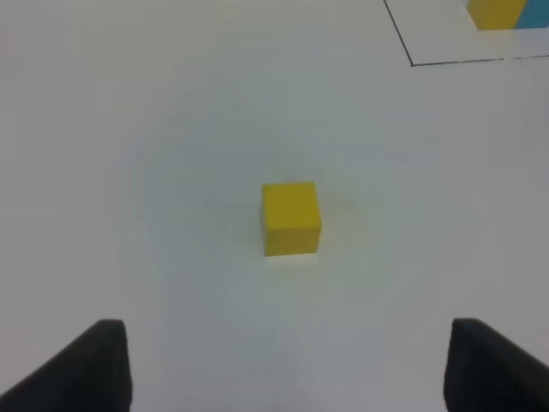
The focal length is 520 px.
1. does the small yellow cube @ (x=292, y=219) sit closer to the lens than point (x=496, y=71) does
Yes
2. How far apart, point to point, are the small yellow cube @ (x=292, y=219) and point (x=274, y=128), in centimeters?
Around 12.5 cm
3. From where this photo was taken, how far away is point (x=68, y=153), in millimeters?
Around 426 mm
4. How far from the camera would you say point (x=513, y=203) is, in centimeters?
Around 42.6 cm
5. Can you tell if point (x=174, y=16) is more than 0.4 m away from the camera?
Yes
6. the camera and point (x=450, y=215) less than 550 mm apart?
Yes
